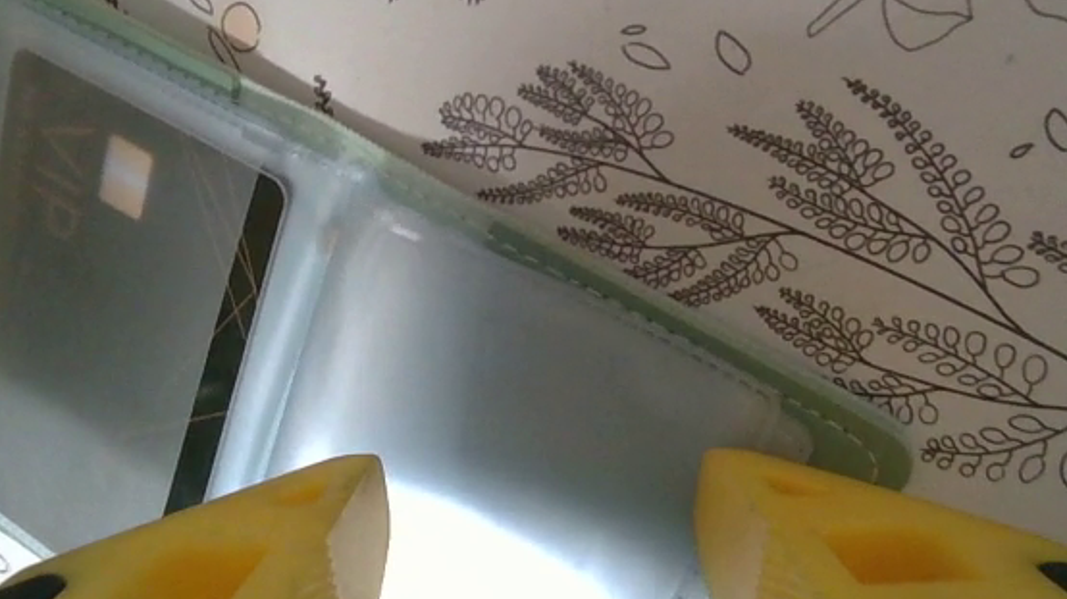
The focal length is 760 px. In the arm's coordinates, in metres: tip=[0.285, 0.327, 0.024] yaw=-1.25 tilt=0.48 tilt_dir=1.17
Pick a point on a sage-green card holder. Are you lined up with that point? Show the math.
Sage-green card holder: pixel (195, 295)
Spot straight below the gripper: (574, 450)
Gap right in the image ≈ -0.065 m
Gap up in the image ≈ 0.016 m
Image right, in the arm's axes = (cos(yaw), sin(yaw)) = (cos(-1.25), sin(-1.25)) = (0.315, -0.949)
Image up, in the arm's axes = (-sin(yaw), cos(yaw)) = (0.949, 0.315)
Move = gap right × image right + gap up × image up = -0.065 × (0.315, -0.949) + 0.016 × (0.949, 0.315) = (-0.005, 0.067) m
Target = tip + move = (0.285, 0.327) + (-0.005, 0.067) = (0.280, 0.394) m
Distance to move = √((-0.005)² + 0.067²) = 0.067 m
Lined up (within 0.02 m)? 0.067 ≥ 0.02, so no
